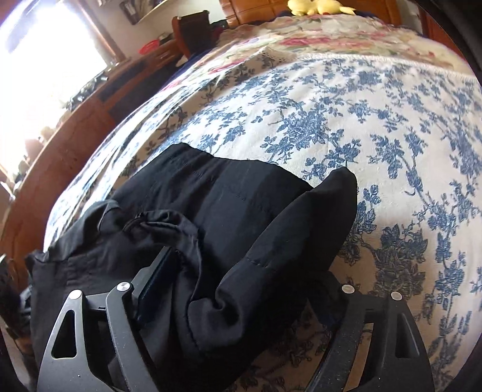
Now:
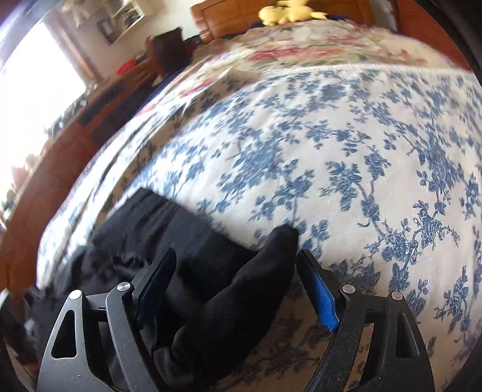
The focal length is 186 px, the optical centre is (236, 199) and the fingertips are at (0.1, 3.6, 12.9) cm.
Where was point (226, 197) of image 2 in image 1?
[272, 157]
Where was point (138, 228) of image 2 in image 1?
[173, 184]
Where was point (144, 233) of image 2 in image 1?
[185, 188]
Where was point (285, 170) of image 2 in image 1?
[332, 137]
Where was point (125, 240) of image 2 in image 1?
[156, 195]
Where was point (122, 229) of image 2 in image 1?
[150, 186]
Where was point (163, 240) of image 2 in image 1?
[209, 194]
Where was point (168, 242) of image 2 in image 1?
[217, 193]
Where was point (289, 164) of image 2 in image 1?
[335, 132]
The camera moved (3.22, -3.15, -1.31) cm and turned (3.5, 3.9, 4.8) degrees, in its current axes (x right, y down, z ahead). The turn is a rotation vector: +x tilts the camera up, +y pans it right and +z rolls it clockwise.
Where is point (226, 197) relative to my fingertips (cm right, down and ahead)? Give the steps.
Match in image 1: (272, 157)
Lens distortion: small
Corrected for the turn = (272, 157) rotated by (-3.5, -3.9, -4.8) degrees = (256, 167)
Parallax in x = 256 − 226 = 30 px
Pixels from centre = 256 − 236 = 20 px
Depth = (focal length × move right − pixels from centre × move ahead) ÷ parallax = (186 × 3.22 − 20 × (-1.31)) ÷ 30 = (598.92 − (-26.2)) ÷ 30 = 625.12 ÷ 30 = 20.8 cm
Right of the camera = (x − centre x) × depth ÷ focal length = (226 − 236) × 20.8 ÷ 186 = -1.1 cm
Down from the camera = (y − centre y) × depth ÷ focal length = (197 − 199) × 20.8 ÷ 186 = -0.2 cm
Offset = (right, down, depth) − fingertips = (-1.1, -0.2, 20.8) − (0.1, 3.6, 12.9) = (-1.2, -3.8, 7.9) cm
Is that point where the fingertips would close? no
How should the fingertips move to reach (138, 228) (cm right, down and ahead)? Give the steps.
Match in image 1: (173, 184)
Lens distortion: too large to triangulate
Depth by eye ≈ 19.1 cm
Right of the camera ≈ -11.3 cm
Down from the camera ≈ 3.2 cm
Offset = (right, down, depth) − fingertips = (-11.3, 3.2, 19.1) − (0.1, 3.6, 12.9) = (-11.4, -0.4, 6.2) cm
Is that point where the fingertips would close? no
